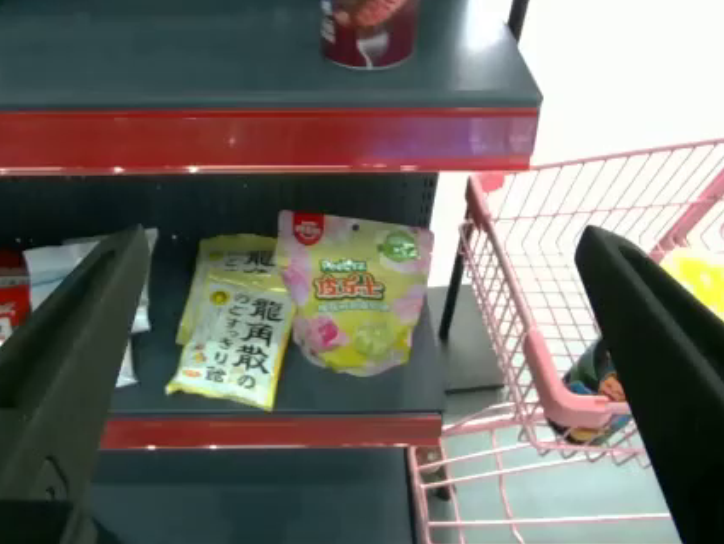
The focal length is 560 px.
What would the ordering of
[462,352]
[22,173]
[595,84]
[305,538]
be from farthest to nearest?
[595,84] → [462,352] → [305,538] → [22,173]

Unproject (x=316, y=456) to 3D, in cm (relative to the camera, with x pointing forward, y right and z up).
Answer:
(103.9, -8.9, -34.4)

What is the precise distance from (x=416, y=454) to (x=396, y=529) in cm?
14.6

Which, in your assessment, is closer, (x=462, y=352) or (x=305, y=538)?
(x=305, y=538)

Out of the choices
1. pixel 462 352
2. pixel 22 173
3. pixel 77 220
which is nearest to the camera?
pixel 22 173

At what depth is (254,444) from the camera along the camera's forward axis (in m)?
0.678

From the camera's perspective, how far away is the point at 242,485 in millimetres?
996

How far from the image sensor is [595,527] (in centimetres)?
109.2

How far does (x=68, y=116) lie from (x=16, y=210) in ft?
1.799

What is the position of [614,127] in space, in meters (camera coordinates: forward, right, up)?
(2.270, 0.975, 0.565)

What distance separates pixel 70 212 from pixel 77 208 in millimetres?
14

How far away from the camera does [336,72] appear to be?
1.232ft

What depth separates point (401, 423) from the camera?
679mm

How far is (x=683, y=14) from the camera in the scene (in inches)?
111.19

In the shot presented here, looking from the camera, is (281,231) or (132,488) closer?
(281,231)

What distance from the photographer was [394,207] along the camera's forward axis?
82.0 cm

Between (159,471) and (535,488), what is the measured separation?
71.8 cm

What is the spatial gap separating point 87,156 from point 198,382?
375 mm

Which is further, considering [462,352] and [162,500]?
[462,352]

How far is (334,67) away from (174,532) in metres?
0.868

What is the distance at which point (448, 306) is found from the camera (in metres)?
1.266

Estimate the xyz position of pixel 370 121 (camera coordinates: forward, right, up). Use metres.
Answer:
(0.357, 0.004, 0.095)

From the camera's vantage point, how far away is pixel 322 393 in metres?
0.686
